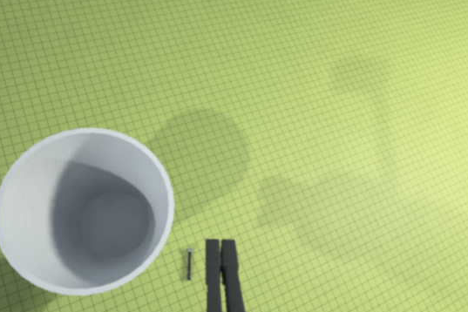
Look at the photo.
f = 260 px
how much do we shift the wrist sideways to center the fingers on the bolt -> 0.022 m left.
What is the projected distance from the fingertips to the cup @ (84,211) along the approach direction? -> Around 0.066 m.
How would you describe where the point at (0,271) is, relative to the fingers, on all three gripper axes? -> 0.175 m left; 0.051 m down; 0.027 m forward.
